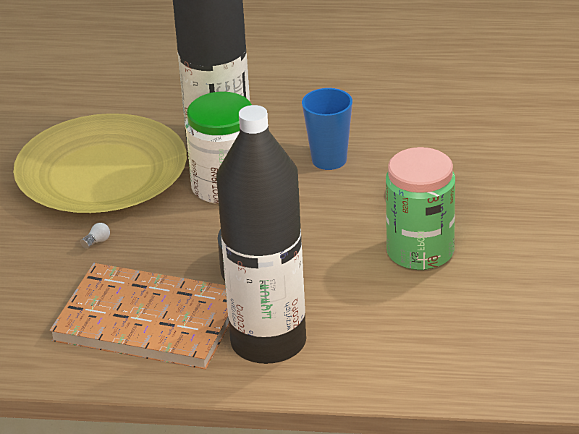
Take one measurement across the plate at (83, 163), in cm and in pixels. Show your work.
Actual span ≈ 22.4 cm
Endpoints: (14, 169), (186, 156)
Apparent span = sqrt((186 - 14)^2 + (169 - 156)^2) = 172 px
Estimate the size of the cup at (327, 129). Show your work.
Actual span ≈ 10.5 cm
Endpoints: (327, 88), (327, 169)
Apparent span = 169 - 88 = 81 px
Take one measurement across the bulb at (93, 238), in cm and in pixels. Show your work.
Actual span ≈ 3.9 cm
Endpoints: (84, 248), (106, 226)
Apparent span = sqrt((106 - 84)^2 + (248 - 226)^2) = 31 px
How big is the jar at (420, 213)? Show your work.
Actual span ≈ 14.6 cm
Endpoints: (420, 147), (420, 269)
Apparent span = 269 - 147 = 122 px
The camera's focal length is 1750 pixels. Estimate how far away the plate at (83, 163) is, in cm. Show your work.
Distance = focal length * actual span / apparent span = 1750 * 22.4 / 172 = 227.9 cm
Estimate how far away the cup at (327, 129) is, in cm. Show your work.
Distance = focal length * actual span / apparent span = 1750 * 10.5 / 81 = 226.9 cm
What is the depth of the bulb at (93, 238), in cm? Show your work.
Distance = focal length * actual span / apparent span = 1750 * 3.9 / 31 = 220.2 cm
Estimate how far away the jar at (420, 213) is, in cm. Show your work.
Distance = focal length * actual span / apparent span = 1750 * 14.6 / 122 = 209.4 cm
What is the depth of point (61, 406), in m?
1.948
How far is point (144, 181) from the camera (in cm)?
227.1
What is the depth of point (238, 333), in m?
1.971
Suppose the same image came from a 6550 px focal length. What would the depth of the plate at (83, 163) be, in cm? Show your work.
Distance = focal length * actual span / apparent span = 6550 * 22.4 / 172 = 853.0 cm
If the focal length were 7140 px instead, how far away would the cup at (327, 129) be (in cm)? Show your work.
Distance = focal length * actual span / apparent span = 7140 * 10.5 / 81 = 925.6 cm
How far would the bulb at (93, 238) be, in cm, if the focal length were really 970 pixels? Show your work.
Distance = focal length * actual span / apparent span = 970 * 3.9 / 31 = 122.0 cm
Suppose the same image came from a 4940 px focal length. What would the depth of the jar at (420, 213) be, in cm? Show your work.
Distance = focal length * actual span / apparent span = 4940 * 14.6 / 122 = 591.2 cm
